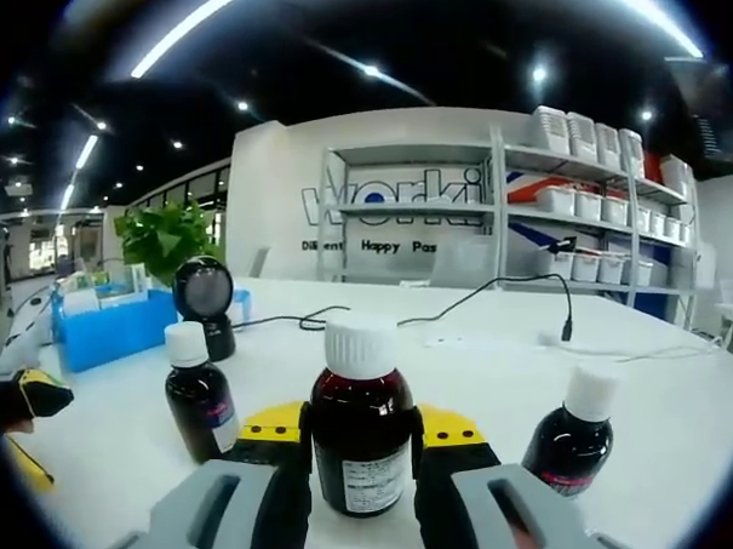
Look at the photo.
Need the farther of the black scanner at (205,302) and the dark brown medicine bottle at (360,451) from the camera. Use a full sentence.
Ranking the black scanner at (205,302) and the dark brown medicine bottle at (360,451) by depth, the farther comes out as the black scanner.

Please determine whether pixel (572,267) is closer to the camera than pixel (423,104). (Y/N)
Y

Give the 3D distance separating the dark brown medicine bottle at (360,451) and the black scanner at (205,302). Use centimetres. Use a full sentence.
Measured point to point, the dark brown medicine bottle at (360,451) and the black scanner at (205,302) are 29.2 centimetres apart.

I want to know how far pixel (208,402) is from the camera. Use centimetres. Tell me briefly.
The camera sees pixel (208,402) at a depth of 11.9 centimetres.

Of pixel (408,276) and pixel (298,324), which is a longer way from the camera? Use a full sentence.
Between pixel (408,276) and pixel (298,324), the one lying at greater depth is pixel (408,276).

Find the distance between pixel (156,274) and the camera. Use centimetres. Tell me briefly.
The depth of pixel (156,274) is 48.3 centimetres.

Measure how far pixel (208,402) and pixel (156,274) are from each other. Use centimetres. Use a full sentence.
A straight line from pixel (208,402) to pixel (156,274) would be 56.7 centimetres long.

